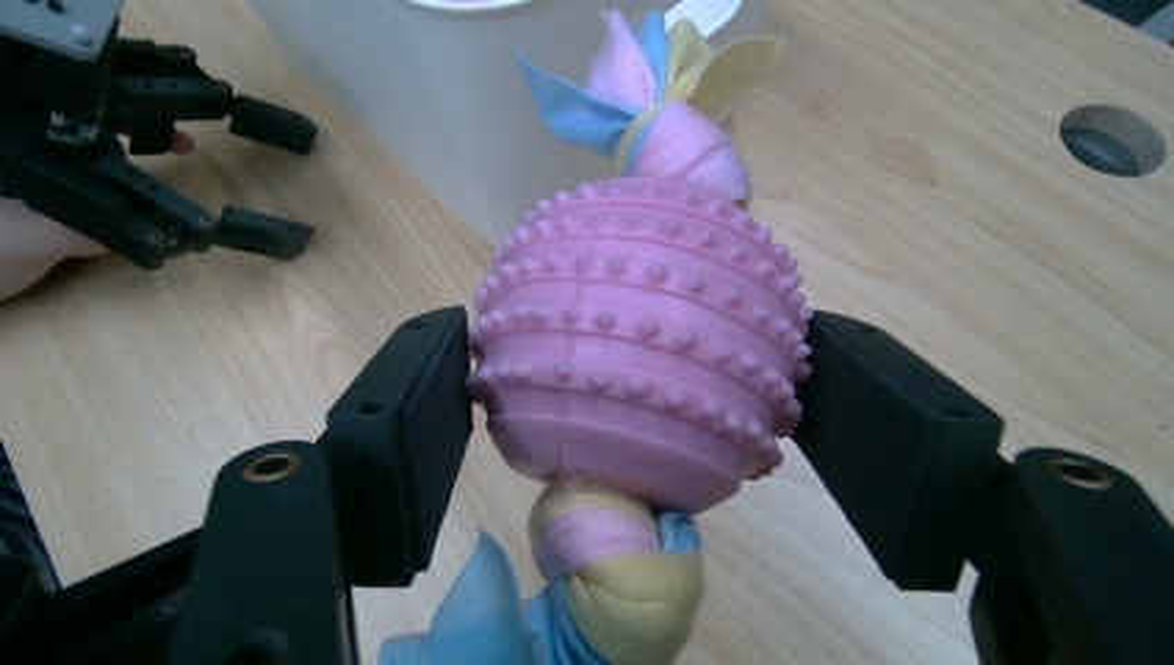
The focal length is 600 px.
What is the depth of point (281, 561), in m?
0.054
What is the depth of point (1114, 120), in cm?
33.1
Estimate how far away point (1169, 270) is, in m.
0.280
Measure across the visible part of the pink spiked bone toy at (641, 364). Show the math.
Real size: about 4.8 cm
Endpoints: (474, 325), (794, 400)
Size in the image = sqrt((794 - 474)^2 + (400 - 325)^2) = 329 px
